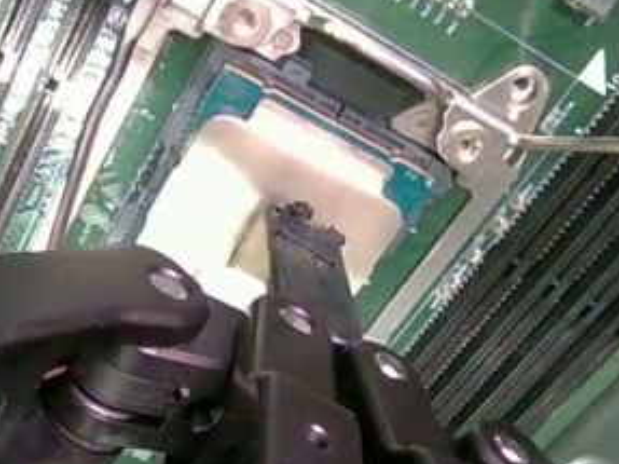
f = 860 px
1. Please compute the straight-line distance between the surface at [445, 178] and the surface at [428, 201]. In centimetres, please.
0.5 centimetres
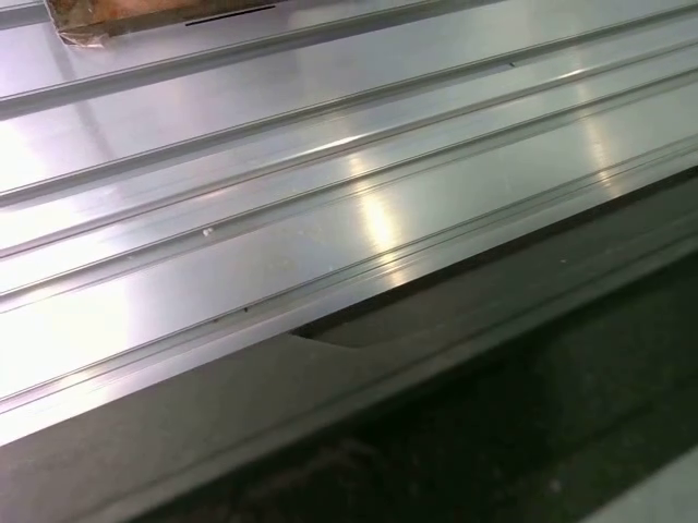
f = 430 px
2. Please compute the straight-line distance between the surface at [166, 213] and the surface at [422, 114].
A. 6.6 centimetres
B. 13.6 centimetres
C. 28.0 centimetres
B
